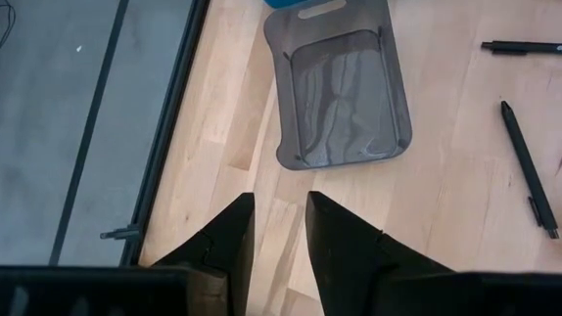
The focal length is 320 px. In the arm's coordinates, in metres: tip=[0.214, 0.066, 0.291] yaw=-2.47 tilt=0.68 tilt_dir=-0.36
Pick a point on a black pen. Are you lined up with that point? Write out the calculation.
Black pen: at (545, 219)
Going straight down, the gripper lands at: (357, 220)
Gap right in the picture ≈ 0.180 m
Gap up in the picture ≈ -0.001 m
Picture right, in the arm's axes = (cos(yaw), sin(yaw)) = (cos(-2.47), sin(-2.47)) = (-0.783, -0.622)
Picture up, in the arm's axes = (-sin(yaw), cos(yaw)) = (0.622, -0.783)
Move = gap right × picture right + gap up × picture up = 0.180 × (-0.783, -0.622) + (-0.001) × (0.622, -0.783) = (-0.142, -0.111) m
Target = tip + move = (0.214, 0.066) + (-0.142, -0.111) = (0.072, -0.045) m
Distance to move = √((-0.142)² + (-0.111)²) = 0.180 m
Lined up (within 0.02 m)? 0.180 ≥ 0.02, so no
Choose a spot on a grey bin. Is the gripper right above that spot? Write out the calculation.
Grey bin: at (341, 93)
Going straight down, the gripper lands at: (357, 220)
Gap right in the picture ≈ -0.008 m
Gap up in the picture ≈ 0.163 m
Picture right, in the arm's axes = (cos(yaw), sin(yaw)) = (cos(-2.47), sin(-2.47)) = (-0.783, -0.622)
Picture up, in the arm's axes = (-sin(yaw), cos(yaw)) = (0.622, -0.783)
Move = gap right × picture right + gap up × picture up = -0.008 × (-0.783, -0.622) + 0.163 × (0.622, -0.783) = (0.108, -0.123) m
Target = tip + move = (0.214, 0.066) + (0.108, -0.123) = (0.322, -0.057) m
Distance to move = √(0.108² + (-0.123)²) = 0.164 m
Lined up (within 0.02 m)? 0.164 ≥ 0.02, so no
